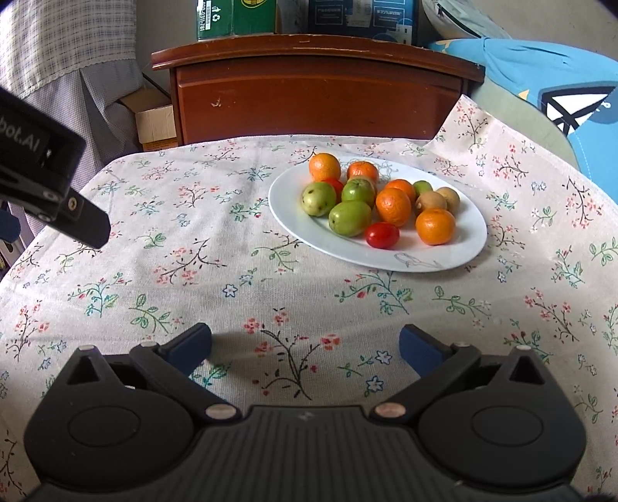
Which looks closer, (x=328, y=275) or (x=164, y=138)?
(x=328, y=275)

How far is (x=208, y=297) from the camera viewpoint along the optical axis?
6.90 inches

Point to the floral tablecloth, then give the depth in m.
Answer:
(193, 251), 0.211 m

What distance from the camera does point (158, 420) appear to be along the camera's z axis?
4.9cm

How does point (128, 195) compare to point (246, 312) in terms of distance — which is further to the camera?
point (128, 195)

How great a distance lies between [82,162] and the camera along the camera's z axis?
0.421 metres

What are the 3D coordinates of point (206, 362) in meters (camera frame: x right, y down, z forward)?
(-0.052, 0.054, 0.139)

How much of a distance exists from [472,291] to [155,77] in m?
0.902

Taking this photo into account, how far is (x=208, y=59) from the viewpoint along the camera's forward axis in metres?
0.303

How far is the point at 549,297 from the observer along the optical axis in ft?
0.560

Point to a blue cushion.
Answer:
(549, 77)

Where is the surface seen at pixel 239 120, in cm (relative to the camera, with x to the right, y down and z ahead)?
(-9.5, -20.3, 37.8)

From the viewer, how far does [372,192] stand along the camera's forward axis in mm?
228

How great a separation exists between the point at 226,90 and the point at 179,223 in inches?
9.07

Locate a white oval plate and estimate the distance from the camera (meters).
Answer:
(456, 251), 0.198 meters

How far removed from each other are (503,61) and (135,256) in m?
0.489

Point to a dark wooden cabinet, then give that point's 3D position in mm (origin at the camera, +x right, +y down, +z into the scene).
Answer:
[317,85], at (17, -242, 347)

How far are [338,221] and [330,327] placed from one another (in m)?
0.083

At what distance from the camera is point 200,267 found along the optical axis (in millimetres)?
199

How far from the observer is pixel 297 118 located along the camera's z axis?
0.381 meters

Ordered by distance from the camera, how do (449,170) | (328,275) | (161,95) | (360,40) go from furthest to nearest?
(161,95) > (449,170) > (360,40) > (328,275)
